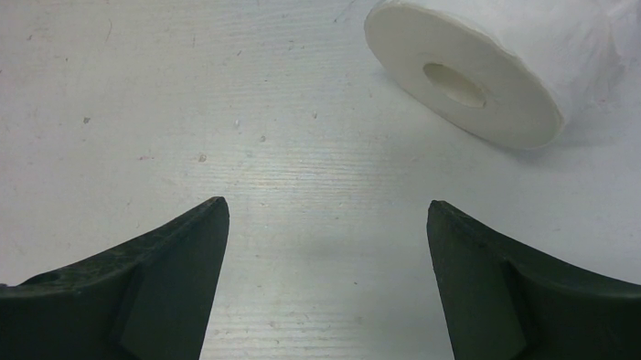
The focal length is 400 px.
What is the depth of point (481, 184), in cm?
24.4
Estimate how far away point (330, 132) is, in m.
0.260
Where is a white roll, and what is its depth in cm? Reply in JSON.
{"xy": [500, 30], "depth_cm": 14.8}
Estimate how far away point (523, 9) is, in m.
0.149
